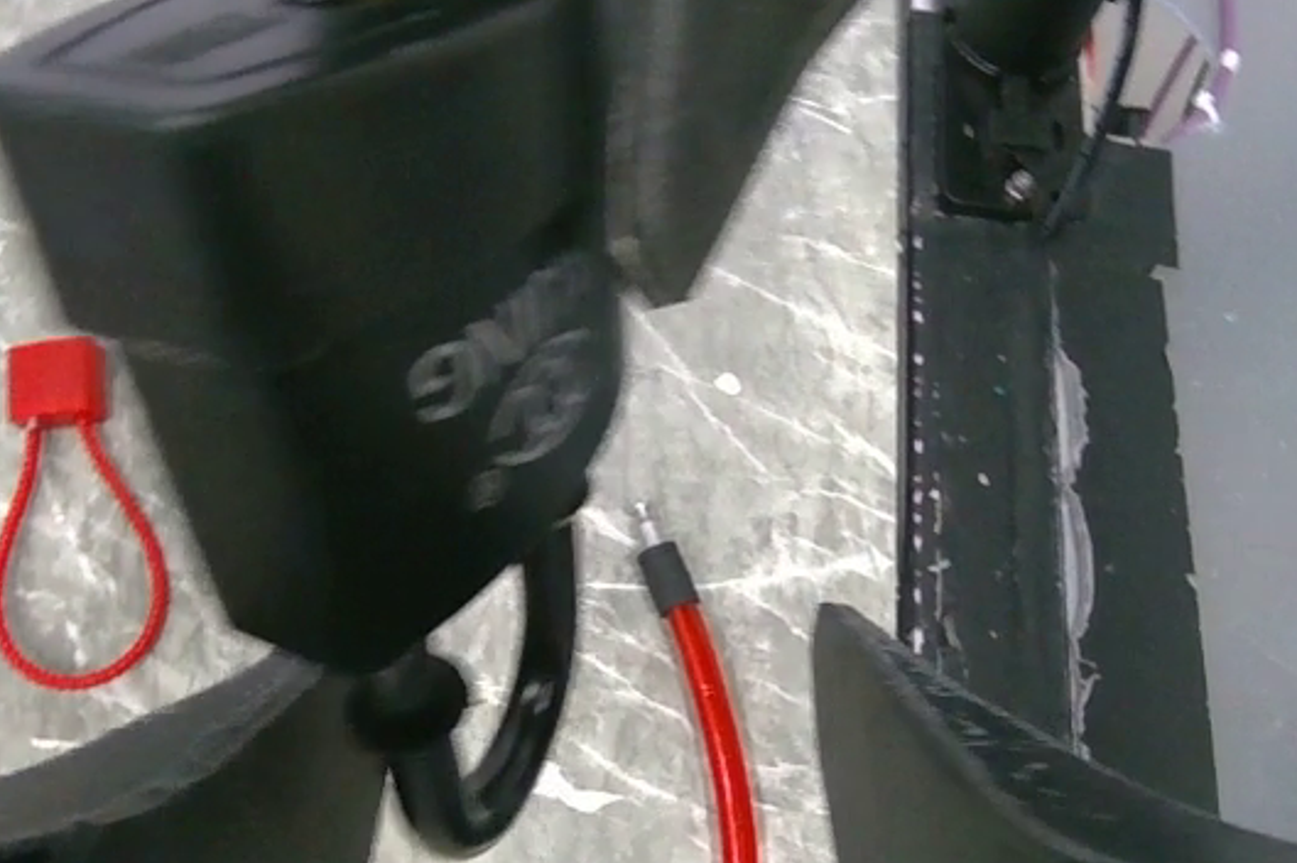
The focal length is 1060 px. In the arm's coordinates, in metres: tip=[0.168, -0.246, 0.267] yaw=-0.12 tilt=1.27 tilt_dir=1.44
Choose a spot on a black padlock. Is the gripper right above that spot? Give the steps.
Black padlock: at (305, 155)
Where the gripper would land: (608, 623)
Offset right in the picture ≈ -0.017 m
Offset up in the picture ≈ 0.000 m
Picture right, in the arm's axes = (cos(yaw), sin(yaw)) = (cos(-0.12), sin(-0.12)) = (0.993, -0.120)
Picture up, in the arm's axes = (-sin(yaw), cos(yaw)) = (0.120, 0.993)
Move = offset right * picture right + offset up * picture up = -0.017 * (0.993, -0.120) + 0.000 * (0.120, 0.993) = (-0.017, 0.002) m
Goal = tip + move = (0.168, -0.246) + (-0.017, 0.002) = (0.151, -0.244) m
Distance to move = sqrt((-0.017)^2 + 0.002^2) = 0.017 m
Lined up (within 0.02 m)? 0.017 < 0.02, so yes
